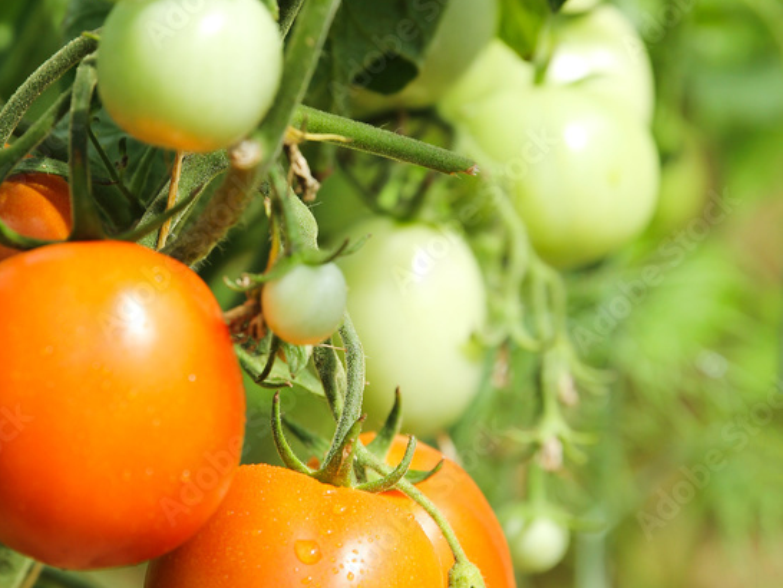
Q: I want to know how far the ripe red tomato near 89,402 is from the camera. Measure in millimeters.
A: Depth: 373 millimeters.
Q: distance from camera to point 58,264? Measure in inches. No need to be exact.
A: I'd estimate 15 inches.
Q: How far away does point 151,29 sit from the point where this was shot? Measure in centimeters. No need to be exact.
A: It's about 35 centimeters away.
